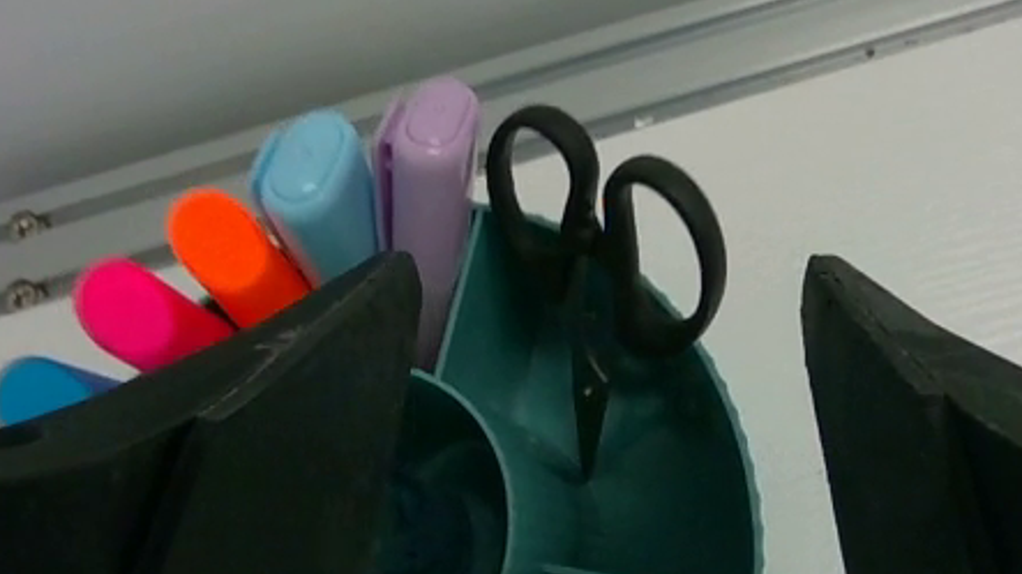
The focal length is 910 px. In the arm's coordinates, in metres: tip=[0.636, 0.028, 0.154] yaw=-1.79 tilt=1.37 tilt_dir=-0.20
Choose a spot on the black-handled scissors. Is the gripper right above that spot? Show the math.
Black-handled scissors: at (559, 254)
Where the gripper would land: (637, 341)
Gap right in the image ≈ -0.015 m
Gap up in the image ≈ 0.018 m
Image right, in the arm's axes = (cos(yaw), sin(yaw)) = (cos(-1.79), sin(-1.79)) = (-0.217, -0.976)
Image up, in the arm's axes = (-sin(yaw), cos(yaw)) = (0.976, -0.217)
Move = gap right × image right + gap up × image up = -0.015 × (-0.217, -0.976) + 0.018 × (0.976, -0.217) = (0.021, 0.011) m
New position = tip + move = (0.636, 0.028) + (0.021, 0.011) = (0.657, 0.039) m
Length of the move = √(0.021² + 0.011²) = 0.024 m
Lined up (within 0.02 m)? 0.024 ≥ 0.02, so no
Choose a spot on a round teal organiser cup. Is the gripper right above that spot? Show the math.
Round teal organiser cup: at (570, 542)
Where the gripper would land: (637, 341)
Gap right in the image ≈ -0.016 m
Gap up in the image ≈ -0.036 m
Image right, in the arm's axes = (cos(yaw), sin(yaw)) = (cos(-1.79), sin(-1.79)) = (-0.217, -0.976)
Image up, in the arm's axes = (-sin(yaw), cos(yaw)) = (0.976, -0.217)
Move = gap right × image right + gap up × image up = -0.016 × (-0.217, -0.976) + (-0.036) × (0.976, -0.217) = (-0.032, 0.023) m
New position = tip + move = (0.636, 0.028) + (-0.032, 0.023) = (0.604, 0.051) m
Length of the move = √((-0.032)² + 0.023²) = 0.039 m
Lined up (within 0.02 m)? 0.039 ≥ 0.02, so no
